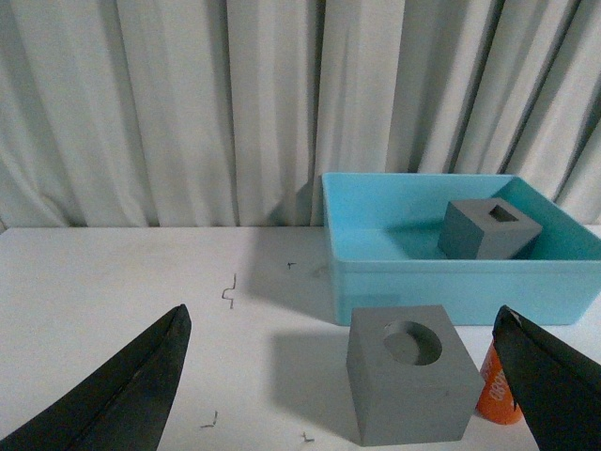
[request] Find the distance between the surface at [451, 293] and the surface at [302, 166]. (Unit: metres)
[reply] 0.286
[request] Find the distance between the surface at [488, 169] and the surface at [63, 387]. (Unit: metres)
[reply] 0.635
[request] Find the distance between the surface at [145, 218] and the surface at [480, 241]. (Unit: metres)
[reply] 0.516
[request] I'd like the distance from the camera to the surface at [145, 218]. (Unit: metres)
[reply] 0.629
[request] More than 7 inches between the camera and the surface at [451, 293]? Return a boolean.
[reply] True
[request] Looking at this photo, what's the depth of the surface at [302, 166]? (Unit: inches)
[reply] 22.7
